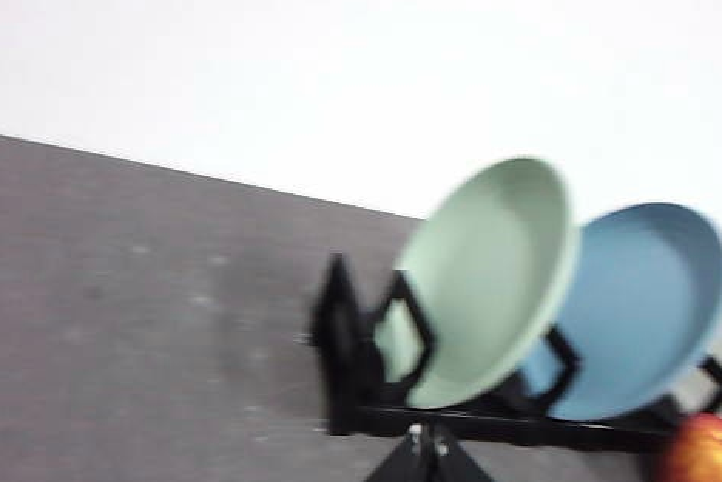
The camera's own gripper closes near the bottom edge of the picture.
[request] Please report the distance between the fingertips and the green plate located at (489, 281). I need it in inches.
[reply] 15.9
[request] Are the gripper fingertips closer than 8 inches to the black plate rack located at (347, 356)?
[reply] no
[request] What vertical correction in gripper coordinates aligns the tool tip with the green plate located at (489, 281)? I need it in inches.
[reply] down by 3.7
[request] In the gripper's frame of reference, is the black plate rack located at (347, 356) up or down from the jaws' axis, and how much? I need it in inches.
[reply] down by 4.7
